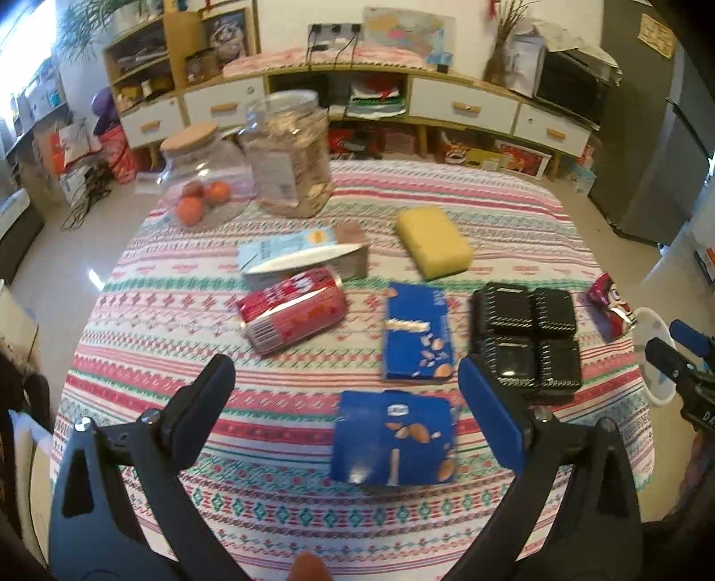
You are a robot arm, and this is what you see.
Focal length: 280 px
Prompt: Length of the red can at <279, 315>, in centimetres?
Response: 8.3

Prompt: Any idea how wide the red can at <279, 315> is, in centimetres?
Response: 4.8

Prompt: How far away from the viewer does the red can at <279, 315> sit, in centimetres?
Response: 20.1

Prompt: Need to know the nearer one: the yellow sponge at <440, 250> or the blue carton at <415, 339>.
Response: blue carton

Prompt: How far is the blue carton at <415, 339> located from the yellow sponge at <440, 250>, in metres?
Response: 0.105

